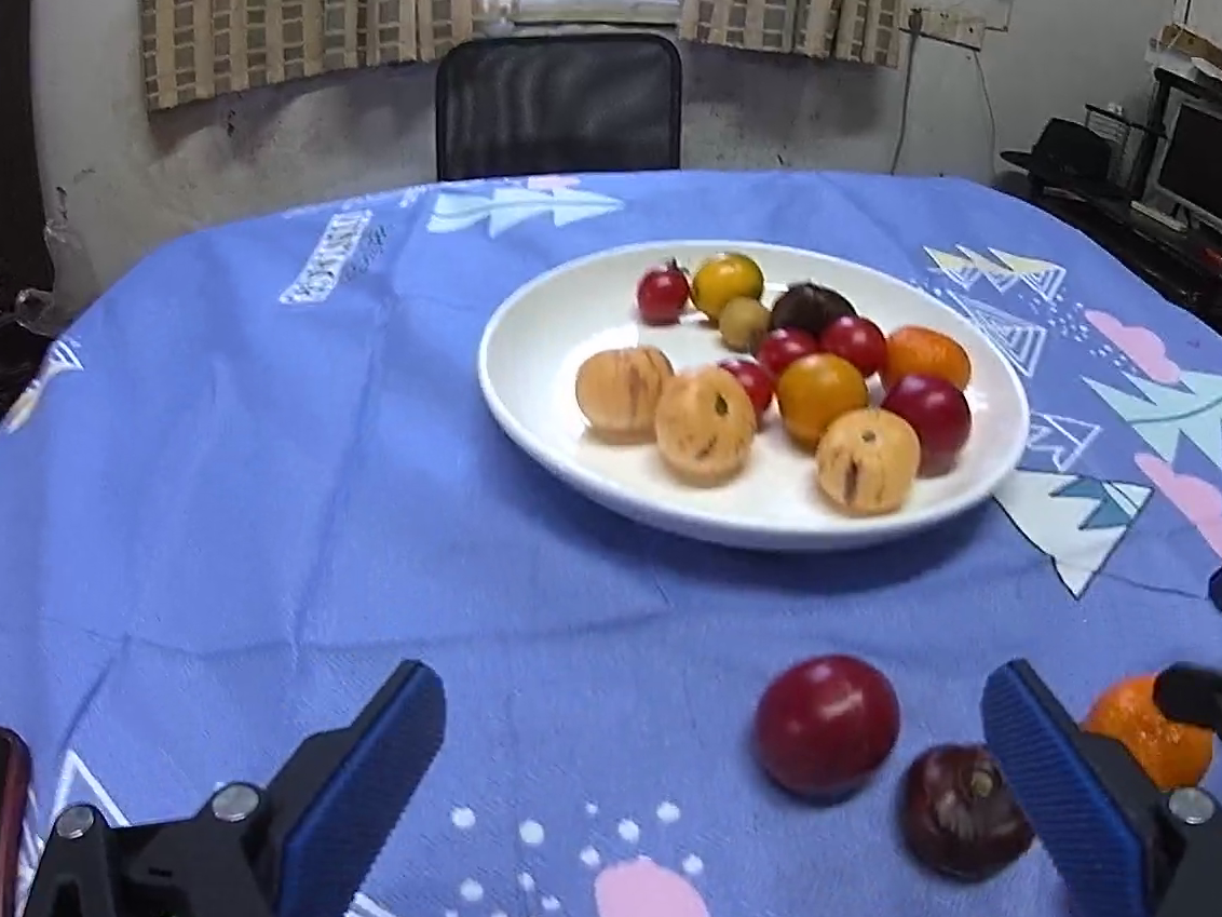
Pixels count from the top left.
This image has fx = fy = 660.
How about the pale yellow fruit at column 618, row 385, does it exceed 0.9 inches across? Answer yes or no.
yes
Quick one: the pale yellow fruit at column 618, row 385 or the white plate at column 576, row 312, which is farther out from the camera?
the white plate
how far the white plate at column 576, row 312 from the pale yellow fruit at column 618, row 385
4.3 inches
